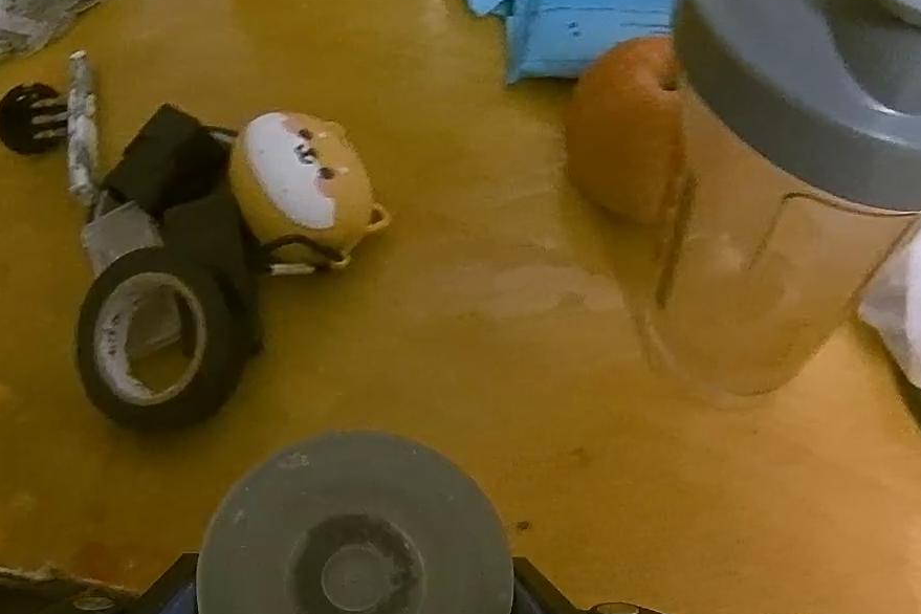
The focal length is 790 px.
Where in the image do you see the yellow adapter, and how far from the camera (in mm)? I can't answer that: there isn't a yellow adapter in the photo.
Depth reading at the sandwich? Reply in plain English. This image doesn't seem to have a sandwich in it.
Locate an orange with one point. (630, 130)
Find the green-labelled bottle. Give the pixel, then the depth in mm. I don't see any green-labelled bottle in this image.
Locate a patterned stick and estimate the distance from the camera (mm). (82, 119), 370 mm
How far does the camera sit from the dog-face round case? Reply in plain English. As far as I can tell, the dog-face round case is 298 mm from the camera.
